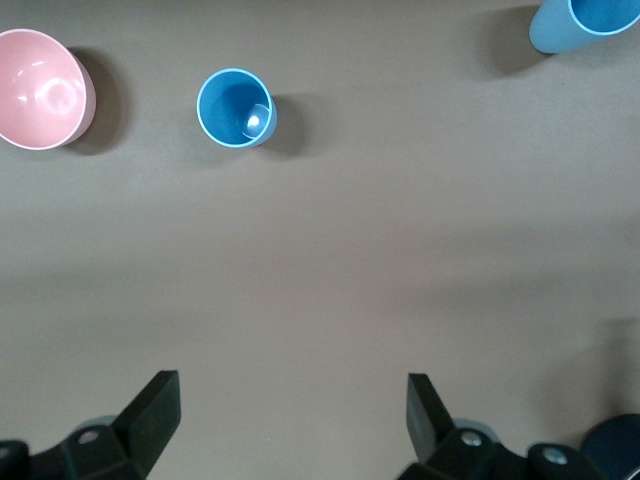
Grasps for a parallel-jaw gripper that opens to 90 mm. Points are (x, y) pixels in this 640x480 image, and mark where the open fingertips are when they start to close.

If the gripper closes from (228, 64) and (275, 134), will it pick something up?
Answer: Yes

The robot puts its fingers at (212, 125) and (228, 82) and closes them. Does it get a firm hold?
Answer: No

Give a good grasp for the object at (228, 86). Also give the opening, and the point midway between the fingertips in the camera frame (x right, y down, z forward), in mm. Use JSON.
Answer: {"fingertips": [[208, 141], [233, 65]], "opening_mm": 86, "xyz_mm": [-111, -150, 421]}

